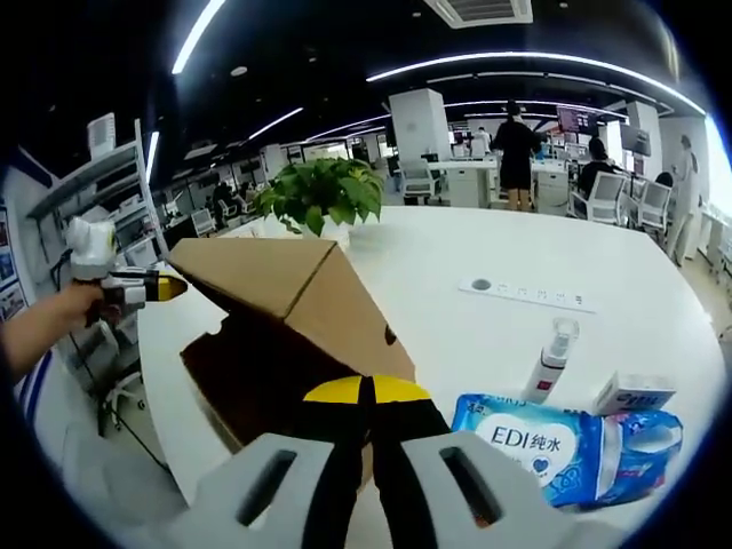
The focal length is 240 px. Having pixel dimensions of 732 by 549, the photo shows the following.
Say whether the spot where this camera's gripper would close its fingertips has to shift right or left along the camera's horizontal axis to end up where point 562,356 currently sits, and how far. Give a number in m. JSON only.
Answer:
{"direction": "right", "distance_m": 0.167}

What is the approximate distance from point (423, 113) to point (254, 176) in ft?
14.739

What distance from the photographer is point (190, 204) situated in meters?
4.856

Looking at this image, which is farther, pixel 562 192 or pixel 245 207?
pixel 245 207

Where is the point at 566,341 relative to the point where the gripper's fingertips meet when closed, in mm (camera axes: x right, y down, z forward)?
(164, 7, 23)

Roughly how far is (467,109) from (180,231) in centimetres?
669.9

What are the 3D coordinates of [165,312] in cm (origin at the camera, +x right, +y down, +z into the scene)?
(-66.2, 14.0, 57.6)

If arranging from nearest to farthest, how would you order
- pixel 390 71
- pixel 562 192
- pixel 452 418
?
pixel 452 418 < pixel 562 192 < pixel 390 71

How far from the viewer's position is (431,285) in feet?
1.565

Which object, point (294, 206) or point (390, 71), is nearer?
point (294, 206)

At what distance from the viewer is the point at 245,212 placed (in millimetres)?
5596

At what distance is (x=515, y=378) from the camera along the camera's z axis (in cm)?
24.3

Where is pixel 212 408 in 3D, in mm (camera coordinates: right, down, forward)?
(-163, 146, 184)

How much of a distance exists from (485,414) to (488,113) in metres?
6.860

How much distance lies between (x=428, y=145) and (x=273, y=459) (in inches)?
224.64

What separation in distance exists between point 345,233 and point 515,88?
6122 millimetres

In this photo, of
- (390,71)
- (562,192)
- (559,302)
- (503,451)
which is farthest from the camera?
(390,71)

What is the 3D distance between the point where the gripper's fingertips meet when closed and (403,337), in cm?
24.3

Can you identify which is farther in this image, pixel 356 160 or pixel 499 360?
pixel 356 160

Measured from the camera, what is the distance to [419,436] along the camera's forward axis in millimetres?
62

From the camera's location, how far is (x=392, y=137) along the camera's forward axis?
5.208 m

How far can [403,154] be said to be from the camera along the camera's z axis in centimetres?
515.1

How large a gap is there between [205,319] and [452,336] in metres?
0.568

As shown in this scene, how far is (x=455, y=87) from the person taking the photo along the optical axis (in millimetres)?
4226

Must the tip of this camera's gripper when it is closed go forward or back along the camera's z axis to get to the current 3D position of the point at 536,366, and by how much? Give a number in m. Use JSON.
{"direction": "forward", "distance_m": 0.057}

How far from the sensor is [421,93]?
14.020 feet

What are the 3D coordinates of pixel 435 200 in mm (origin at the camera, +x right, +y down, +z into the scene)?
(974, -997, 3263)
